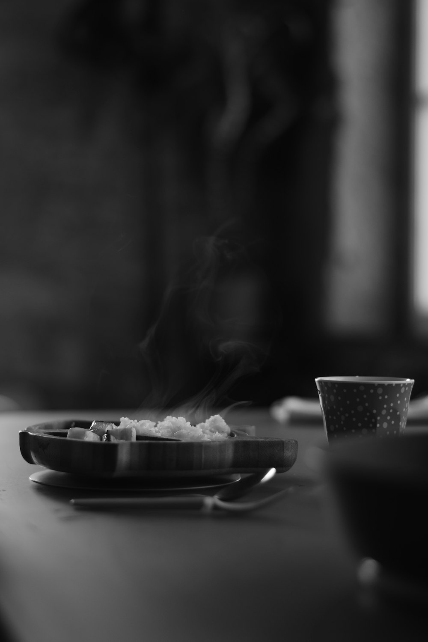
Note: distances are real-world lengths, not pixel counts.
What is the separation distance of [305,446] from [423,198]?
82.6 inches

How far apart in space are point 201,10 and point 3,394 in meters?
1.87

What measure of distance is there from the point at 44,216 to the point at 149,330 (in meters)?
0.68

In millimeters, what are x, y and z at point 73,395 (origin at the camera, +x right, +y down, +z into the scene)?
(-621, 330, 3166)

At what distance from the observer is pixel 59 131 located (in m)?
3.15

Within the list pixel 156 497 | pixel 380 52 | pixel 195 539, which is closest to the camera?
pixel 195 539

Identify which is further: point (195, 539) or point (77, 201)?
point (77, 201)

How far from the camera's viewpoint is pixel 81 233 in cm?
319

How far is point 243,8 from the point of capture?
304 cm

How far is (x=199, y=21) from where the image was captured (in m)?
3.12

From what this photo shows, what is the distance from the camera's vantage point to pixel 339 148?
2.92m

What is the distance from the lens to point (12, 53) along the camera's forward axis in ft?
10.3

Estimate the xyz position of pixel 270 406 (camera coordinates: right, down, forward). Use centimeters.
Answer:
(24, 37, 307)

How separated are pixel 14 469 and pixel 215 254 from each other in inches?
91.1

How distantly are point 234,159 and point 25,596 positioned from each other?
2.90 meters

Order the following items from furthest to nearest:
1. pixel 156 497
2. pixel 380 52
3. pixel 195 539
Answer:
pixel 380 52
pixel 156 497
pixel 195 539

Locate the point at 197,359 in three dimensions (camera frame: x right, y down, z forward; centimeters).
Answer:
(-7, 17, 318)

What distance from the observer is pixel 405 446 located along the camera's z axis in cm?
46

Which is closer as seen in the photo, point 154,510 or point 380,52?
point 154,510

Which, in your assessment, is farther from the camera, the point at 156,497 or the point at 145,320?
the point at 145,320

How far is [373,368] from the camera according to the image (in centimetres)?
280

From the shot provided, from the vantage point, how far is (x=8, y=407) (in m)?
1.70

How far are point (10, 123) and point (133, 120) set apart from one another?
54 centimetres
